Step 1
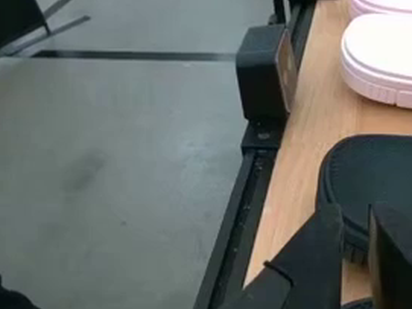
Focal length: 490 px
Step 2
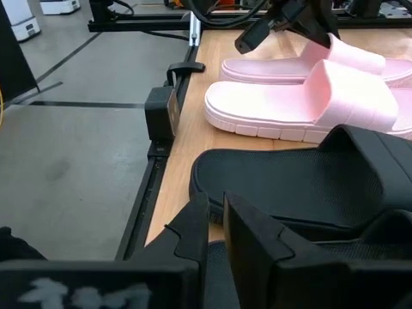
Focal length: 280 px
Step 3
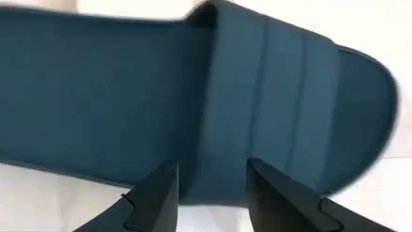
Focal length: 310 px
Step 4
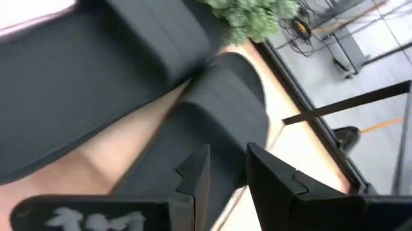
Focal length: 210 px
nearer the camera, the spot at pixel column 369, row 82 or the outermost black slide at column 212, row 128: The outermost black slide at column 212, row 128.
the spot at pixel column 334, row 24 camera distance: 2.32 m.
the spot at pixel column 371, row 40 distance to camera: 2.62 m.
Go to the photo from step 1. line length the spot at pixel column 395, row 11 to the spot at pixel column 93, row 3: 2.63 m.
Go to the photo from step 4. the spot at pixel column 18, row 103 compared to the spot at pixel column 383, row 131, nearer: The spot at pixel column 18, row 103.
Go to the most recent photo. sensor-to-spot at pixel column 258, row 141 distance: 0.18 m.
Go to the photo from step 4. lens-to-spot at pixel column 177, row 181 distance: 0.06 m.
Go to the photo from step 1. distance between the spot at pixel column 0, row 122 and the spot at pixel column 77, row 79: 0.33 m.
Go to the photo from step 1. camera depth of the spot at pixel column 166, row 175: 1.60 m.
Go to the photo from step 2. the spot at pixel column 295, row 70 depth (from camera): 0.39 m.
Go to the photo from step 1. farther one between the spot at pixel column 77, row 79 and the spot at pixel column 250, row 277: The spot at pixel column 77, row 79.
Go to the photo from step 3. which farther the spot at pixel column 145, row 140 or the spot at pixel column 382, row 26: The spot at pixel column 382, row 26.
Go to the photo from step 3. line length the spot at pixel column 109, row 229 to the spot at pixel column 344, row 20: 0.20 m.
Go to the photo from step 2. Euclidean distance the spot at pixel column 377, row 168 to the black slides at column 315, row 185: 0.05 m.
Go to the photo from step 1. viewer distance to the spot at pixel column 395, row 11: 0.34 m.
